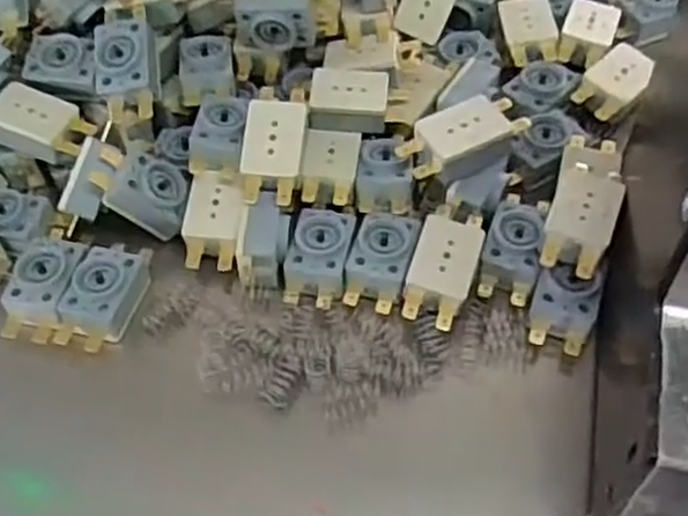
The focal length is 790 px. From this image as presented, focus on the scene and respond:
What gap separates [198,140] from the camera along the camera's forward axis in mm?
369

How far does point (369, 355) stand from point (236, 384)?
57mm

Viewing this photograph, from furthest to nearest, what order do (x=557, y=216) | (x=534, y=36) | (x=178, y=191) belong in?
(x=534, y=36), (x=178, y=191), (x=557, y=216)

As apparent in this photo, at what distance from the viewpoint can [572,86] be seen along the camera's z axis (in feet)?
1.354

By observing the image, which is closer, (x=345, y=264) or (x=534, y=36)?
(x=345, y=264)

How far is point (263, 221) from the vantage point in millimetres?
353

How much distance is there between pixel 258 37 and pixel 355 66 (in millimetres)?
51

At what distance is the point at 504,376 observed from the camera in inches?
13.35

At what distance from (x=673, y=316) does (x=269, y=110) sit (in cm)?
19.7

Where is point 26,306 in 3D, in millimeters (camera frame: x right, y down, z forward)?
(-139, 21, 340)

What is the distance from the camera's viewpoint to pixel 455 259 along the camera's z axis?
34.2 cm

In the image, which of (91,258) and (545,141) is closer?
(91,258)

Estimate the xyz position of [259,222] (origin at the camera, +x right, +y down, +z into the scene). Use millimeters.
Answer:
(-38, -16, 352)

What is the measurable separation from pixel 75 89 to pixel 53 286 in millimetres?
105

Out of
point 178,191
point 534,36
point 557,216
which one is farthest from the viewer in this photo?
point 534,36

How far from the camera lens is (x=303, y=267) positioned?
347mm

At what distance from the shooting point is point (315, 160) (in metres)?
0.380

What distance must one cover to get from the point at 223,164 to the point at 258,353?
0.308 ft

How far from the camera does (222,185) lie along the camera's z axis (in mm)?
369

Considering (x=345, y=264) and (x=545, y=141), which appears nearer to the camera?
(x=345, y=264)

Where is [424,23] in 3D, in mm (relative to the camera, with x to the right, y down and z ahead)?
(44, -129, 434)

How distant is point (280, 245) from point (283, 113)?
0.063 meters

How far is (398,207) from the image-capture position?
37.3cm
